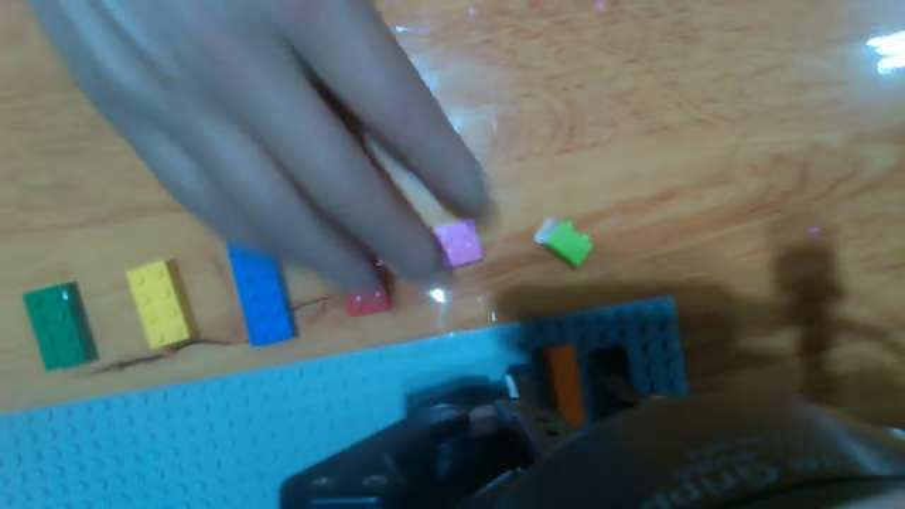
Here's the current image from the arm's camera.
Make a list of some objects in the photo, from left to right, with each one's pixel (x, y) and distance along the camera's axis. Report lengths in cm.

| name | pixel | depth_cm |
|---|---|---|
| green lego brick | [57, 314] | 25.0 |
| yellow lego brick | [159, 296] | 25.1 |
| blue lego baseplate | [225, 441] | 26.2 |
| blue lego brick | [266, 307] | 25.3 |
| red lego brick | [362, 303] | 25.3 |
| pink lego brick | [460, 242] | 25.1 |
| orange lego brick | [560, 361] | 25.4 |
| lime green lego brick | [573, 246] | 24.7 |

